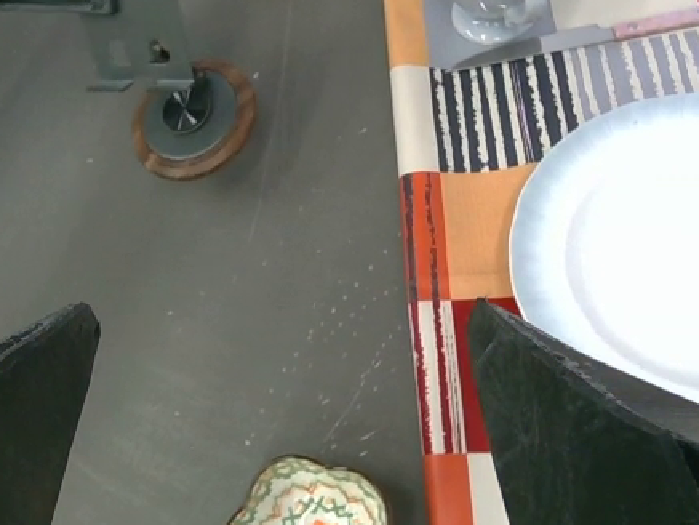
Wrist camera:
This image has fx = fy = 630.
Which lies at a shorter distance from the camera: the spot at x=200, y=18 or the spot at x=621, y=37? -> spot at x=621, y=37
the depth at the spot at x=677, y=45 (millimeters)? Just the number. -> 447
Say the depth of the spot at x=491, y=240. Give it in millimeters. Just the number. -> 416
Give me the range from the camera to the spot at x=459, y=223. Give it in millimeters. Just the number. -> 424
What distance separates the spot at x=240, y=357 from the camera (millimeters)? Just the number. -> 428
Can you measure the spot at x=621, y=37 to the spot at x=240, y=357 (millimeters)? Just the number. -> 352
